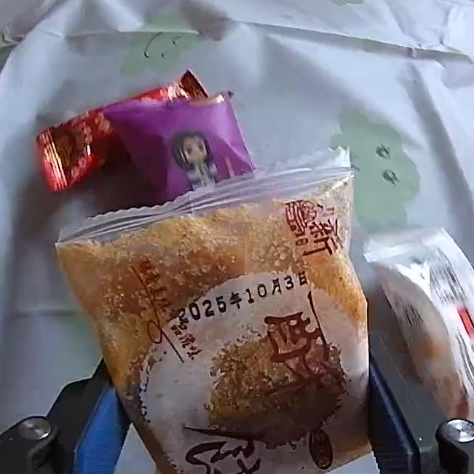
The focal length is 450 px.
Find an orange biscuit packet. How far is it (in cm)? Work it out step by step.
Position in the image: (235, 341)
Opposite edges: (110, 376), (366, 303)
Size in pixels = sqrt((366 - 110)^2 + (376 - 303)^2) = 266 px
Physical size: about 5.9 cm
Distance = focal length * physical size / size in pixels = 450 * 5.9 / 266 = 10.0 cm
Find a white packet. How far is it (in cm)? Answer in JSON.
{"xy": [450, 330], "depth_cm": 14.4}
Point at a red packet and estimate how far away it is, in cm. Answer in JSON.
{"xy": [75, 143], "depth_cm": 18.0}
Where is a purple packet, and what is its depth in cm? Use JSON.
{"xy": [188, 147], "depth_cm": 16.3}
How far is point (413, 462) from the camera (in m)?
0.067
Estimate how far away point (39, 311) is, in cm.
15.6
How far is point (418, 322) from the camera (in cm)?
15.2
